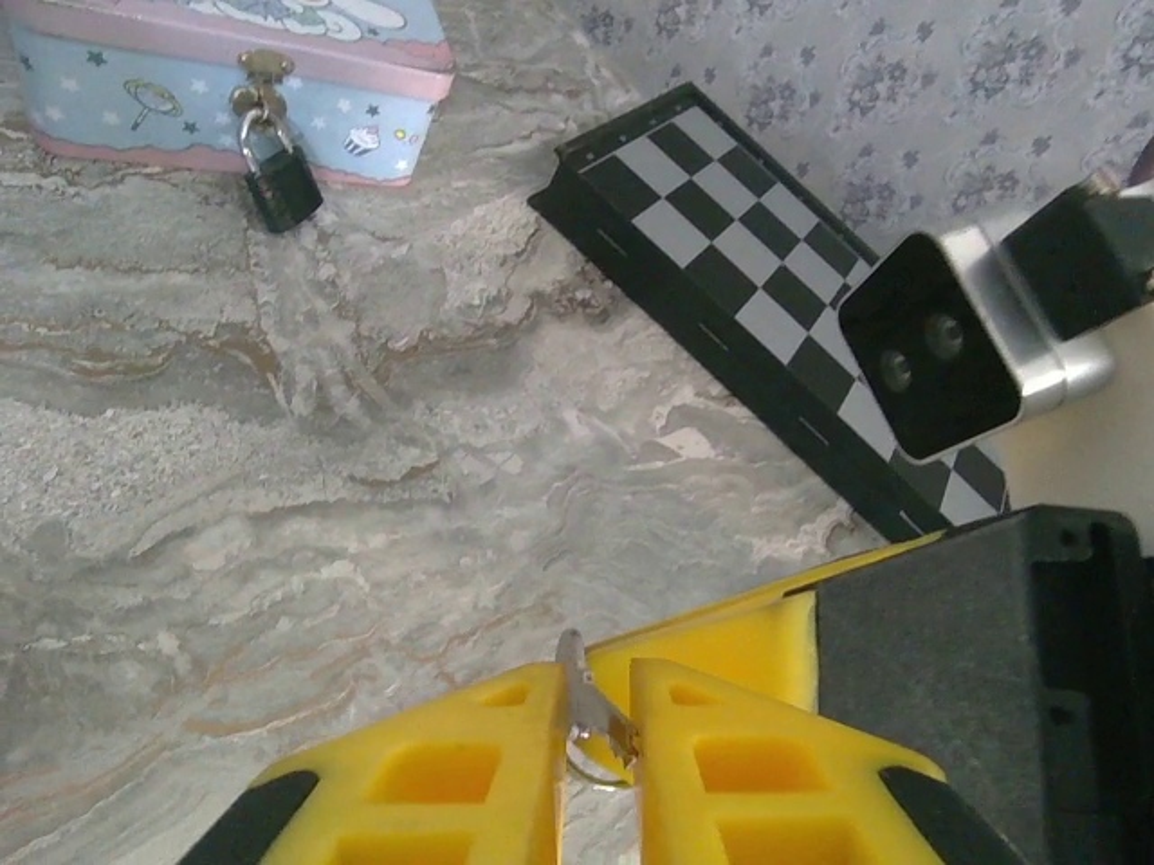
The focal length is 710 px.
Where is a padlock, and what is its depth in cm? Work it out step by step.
Pixel: (282, 184)
Edge pixels: (246, 180), (303, 155)
Size in pixels = √((303 − 246)² + (180 − 155)²) = 62 px
Physical size ≈ 2.9 cm
Distance = focal length × physical size ÷ size in pixels = 710 × 2.9 ÷ 62 = 33.2 cm
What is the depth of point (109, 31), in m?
0.26
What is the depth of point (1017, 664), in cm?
9.4
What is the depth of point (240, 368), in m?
0.29
